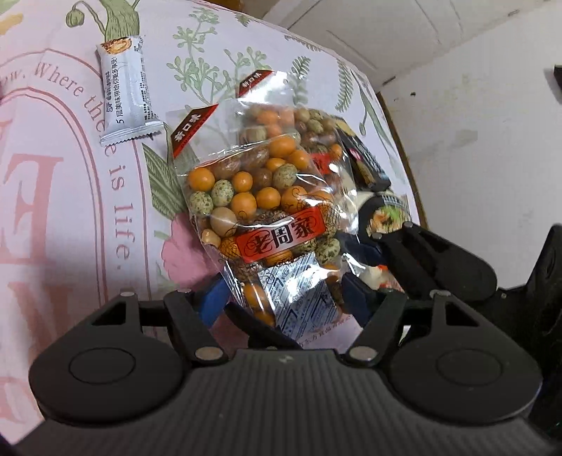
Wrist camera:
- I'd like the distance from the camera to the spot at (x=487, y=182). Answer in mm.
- 1104 mm
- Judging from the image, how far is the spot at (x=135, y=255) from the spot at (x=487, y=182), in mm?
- 1543 mm
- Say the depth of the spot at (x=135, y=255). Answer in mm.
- 144 mm
